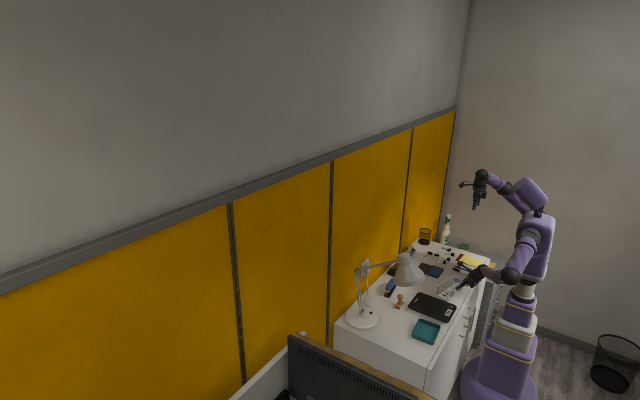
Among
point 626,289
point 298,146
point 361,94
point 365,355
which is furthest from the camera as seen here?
point 626,289

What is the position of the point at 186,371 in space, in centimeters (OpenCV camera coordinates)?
(-39.8, 51.2, 111.5)

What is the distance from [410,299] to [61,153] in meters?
1.790

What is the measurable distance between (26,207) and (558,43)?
2.797m

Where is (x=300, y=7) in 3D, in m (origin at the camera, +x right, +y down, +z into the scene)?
(-0.062, -0.610, 1.184)

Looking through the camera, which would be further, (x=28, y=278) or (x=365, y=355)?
(x=365, y=355)

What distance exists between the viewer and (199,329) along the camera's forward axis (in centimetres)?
111.9

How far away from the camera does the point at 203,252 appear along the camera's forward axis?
3.480 ft

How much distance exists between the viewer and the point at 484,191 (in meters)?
1.997

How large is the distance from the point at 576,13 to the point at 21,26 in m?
2.730

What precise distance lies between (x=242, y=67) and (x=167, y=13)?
250mm

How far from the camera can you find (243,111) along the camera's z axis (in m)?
1.088

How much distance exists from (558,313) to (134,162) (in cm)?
312.9

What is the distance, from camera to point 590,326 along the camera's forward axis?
2731 mm

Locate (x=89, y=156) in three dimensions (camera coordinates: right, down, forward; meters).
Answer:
(-0.475, -0.090, 0.770)

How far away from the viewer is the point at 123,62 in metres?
0.782

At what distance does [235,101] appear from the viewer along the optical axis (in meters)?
1.055

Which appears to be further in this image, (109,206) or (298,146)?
(298,146)

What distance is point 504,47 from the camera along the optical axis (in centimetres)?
250.8

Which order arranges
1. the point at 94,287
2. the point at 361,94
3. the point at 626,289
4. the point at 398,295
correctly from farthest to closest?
the point at 626,289, the point at 398,295, the point at 361,94, the point at 94,287

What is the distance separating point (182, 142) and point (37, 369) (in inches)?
22.51

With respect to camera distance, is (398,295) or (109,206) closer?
(109,206)

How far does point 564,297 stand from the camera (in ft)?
9.098
